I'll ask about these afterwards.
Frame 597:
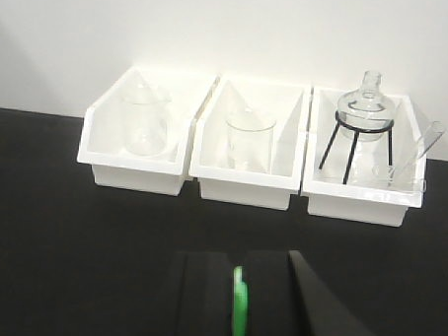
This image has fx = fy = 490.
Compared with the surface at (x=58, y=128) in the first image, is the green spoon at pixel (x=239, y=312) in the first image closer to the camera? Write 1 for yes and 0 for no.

1

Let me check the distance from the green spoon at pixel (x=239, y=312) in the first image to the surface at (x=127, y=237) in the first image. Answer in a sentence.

Going straight from the green spoon at pixel (x=239, y=312) in the first image to the surface at (x=127, y=237) in the first image covers 57.0 centimeters.

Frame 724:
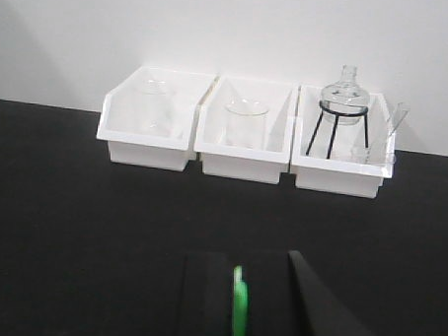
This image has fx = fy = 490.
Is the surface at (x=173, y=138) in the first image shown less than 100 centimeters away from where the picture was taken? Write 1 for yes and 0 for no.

1

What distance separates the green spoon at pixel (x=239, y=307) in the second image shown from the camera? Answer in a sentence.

The distance from the camera to the green spoon at pixel (x=239, y=307) in the second image shown is 9.5 centimeters.

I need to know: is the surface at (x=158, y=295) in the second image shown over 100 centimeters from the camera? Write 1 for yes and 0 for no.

0

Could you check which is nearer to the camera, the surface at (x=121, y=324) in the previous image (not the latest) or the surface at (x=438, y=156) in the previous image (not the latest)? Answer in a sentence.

Of the surface at (x=121, y=324) in the previous image (not the latest) and the surface at (x=438, y=156) in the previous image (not the latest), the one in front from the camera's view is the surface at (x=121, y=324) in the previous image (not the latest).

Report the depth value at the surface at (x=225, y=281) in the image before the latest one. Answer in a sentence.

The scene depth at the surface at (x=225, y=281) in the image before the latest one is 10.1 centimeters.

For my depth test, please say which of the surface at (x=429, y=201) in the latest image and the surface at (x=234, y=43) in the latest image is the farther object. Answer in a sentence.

Between the surface at (x=429, y=201) in the latest image and the surface at (x=234, y=43) in the latest image, the more distant from the lens is the surface at (x=234, y=43) in the latest image.

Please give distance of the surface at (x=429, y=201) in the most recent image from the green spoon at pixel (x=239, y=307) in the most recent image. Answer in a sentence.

The direct distance between the surface at (x=429, y=201) in the most recent image and the green spoon at pixel (x=239, y=307) in the most recent image works out to 77.3 centimeters.

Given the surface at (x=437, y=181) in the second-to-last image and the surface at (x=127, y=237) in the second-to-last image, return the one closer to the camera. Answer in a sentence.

Looking at the surface at (x=437, y=181) in the second-to-last image and the surface at (x=127, y=237) in the second-to-last image, the camera sits closer to the surface at (x=127, y=237) in the second-to-last image.

